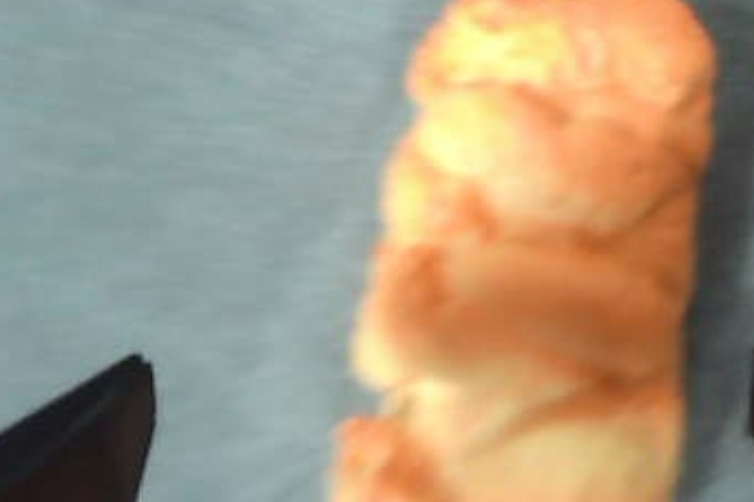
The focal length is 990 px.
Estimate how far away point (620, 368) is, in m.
0.163
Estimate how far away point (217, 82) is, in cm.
22.7
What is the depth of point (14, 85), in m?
0.241
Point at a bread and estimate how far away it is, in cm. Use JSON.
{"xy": [531, 293], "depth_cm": 16.5}
